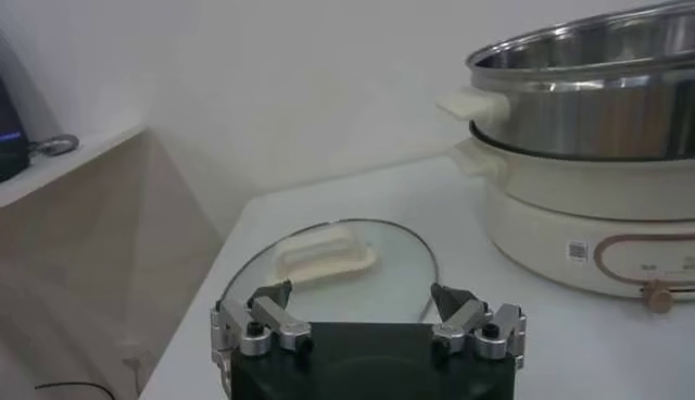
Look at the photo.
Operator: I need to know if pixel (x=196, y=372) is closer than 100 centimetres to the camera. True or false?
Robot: true
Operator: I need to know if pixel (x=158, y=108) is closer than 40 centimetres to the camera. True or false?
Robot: false
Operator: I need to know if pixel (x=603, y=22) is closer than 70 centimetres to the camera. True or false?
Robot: true
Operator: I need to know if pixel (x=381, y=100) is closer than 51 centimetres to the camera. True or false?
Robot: false
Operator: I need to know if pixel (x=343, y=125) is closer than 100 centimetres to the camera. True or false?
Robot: true
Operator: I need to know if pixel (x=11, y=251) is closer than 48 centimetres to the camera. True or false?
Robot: false
